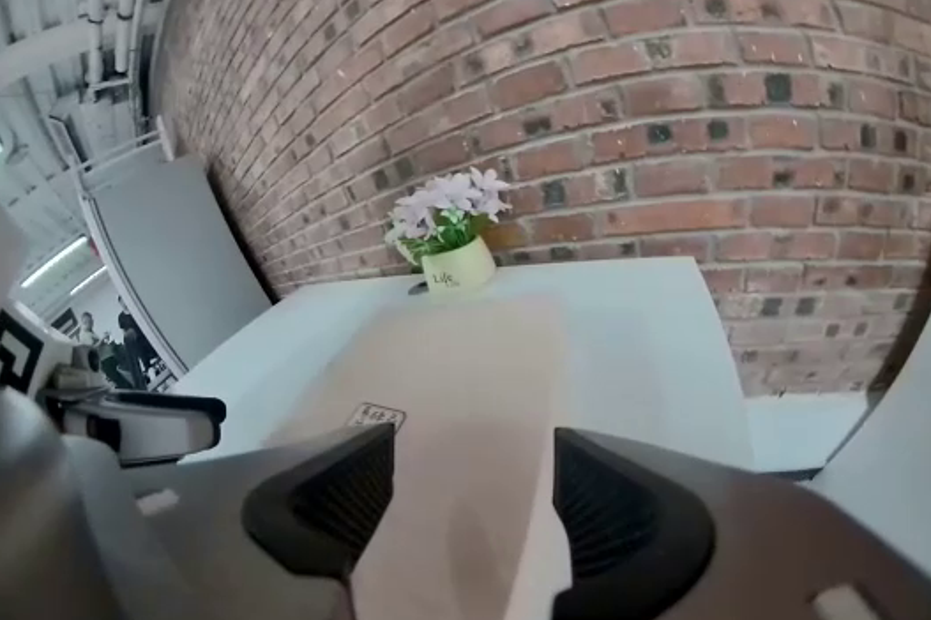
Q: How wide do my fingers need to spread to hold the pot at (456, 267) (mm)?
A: Something like 69 millimetres.
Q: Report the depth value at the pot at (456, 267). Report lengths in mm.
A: That's 426 millimetres.
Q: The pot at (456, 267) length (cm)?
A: Maybe 11.7 centimetres.
